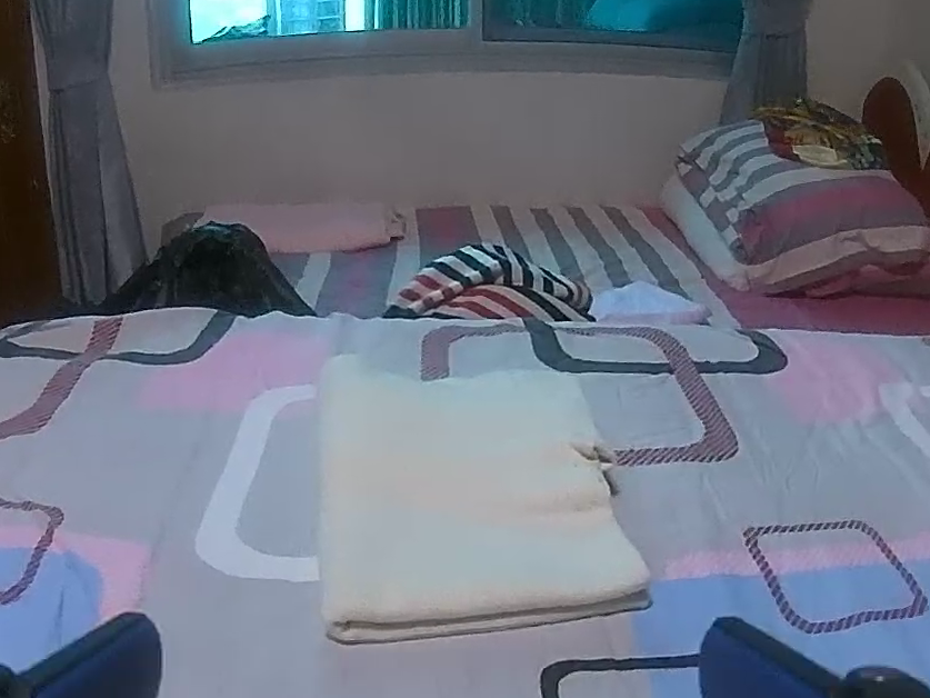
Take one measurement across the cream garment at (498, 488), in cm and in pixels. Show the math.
Physical size ~ 15.0 cm
Edges: (318, 498), (609, 483)
Apparent size = sqrt((609 - 318)**2 + (498 - 483)**2) = 291 px
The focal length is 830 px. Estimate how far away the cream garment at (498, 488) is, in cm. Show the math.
Distance from the camera = focal length * physical size / apparent size = 830 * 15.0 / 291 = 42.8 cm
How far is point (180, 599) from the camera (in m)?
0.362
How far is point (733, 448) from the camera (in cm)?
52.4
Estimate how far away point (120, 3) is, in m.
1.921
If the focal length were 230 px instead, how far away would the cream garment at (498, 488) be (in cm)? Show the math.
Distance from the camera = focal length * physical size / apparent size = 230 * 15.0 / 291 = 11.9 cm
